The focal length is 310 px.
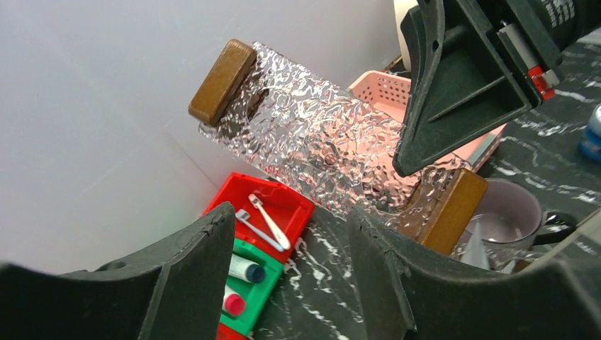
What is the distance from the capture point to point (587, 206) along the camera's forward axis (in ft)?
1.377

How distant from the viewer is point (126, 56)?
453mm

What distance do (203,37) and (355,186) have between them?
43.0 cm

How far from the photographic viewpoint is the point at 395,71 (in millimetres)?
749

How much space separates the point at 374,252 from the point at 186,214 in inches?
23.16

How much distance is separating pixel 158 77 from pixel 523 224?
556 mm

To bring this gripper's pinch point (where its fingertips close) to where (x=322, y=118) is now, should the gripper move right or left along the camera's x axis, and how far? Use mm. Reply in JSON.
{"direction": "right", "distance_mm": 21}

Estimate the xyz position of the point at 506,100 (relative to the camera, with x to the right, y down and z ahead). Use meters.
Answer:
(0.129, -0.045, 0.185)

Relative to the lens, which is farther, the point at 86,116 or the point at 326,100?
the point at 86,116

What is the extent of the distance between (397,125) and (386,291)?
5.56 inches

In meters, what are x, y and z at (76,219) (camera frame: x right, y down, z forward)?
(-0.364, 0.078, 0.506)

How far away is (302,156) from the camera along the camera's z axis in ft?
0.655

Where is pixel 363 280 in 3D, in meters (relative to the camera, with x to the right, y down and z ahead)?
(0.025, 0.039, 0.110)

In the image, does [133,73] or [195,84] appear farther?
[195,84]

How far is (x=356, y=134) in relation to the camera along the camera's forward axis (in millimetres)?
201

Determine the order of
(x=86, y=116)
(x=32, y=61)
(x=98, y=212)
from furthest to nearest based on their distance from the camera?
(x=98, y=212) > (x=86, y=116) > (x=32, y=61)

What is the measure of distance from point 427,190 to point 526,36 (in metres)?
0.104

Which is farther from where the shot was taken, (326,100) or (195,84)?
(195,84)

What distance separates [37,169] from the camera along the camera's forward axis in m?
0.445

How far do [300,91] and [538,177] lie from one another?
45.9cm

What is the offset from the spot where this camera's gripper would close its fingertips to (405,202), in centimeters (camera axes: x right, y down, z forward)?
(7.3, 0.2, 4.7)

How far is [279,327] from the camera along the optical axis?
476 mm

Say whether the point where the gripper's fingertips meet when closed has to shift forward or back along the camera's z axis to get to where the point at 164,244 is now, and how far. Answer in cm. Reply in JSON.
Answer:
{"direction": "back", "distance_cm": 5.7}

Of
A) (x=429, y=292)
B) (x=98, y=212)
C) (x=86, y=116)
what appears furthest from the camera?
(x=98, y=212)

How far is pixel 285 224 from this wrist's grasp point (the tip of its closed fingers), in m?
0.440

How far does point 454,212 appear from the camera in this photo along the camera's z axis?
0.605 ft

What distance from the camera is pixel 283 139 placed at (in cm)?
20.2
